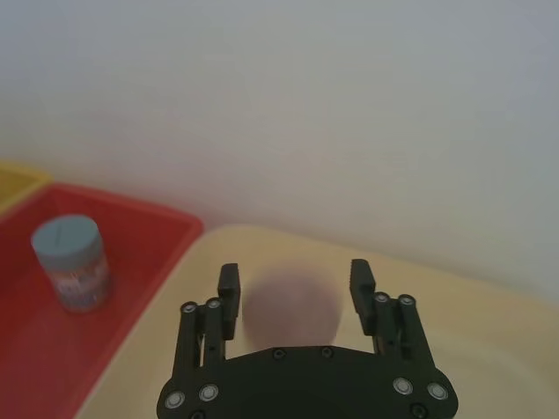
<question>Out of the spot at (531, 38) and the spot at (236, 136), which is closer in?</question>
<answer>the spot at (531, 38)</answer>
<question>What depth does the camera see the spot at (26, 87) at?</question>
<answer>15.2 inches</answer>
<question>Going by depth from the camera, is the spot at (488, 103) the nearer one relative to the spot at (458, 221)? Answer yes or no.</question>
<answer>yes</answer>
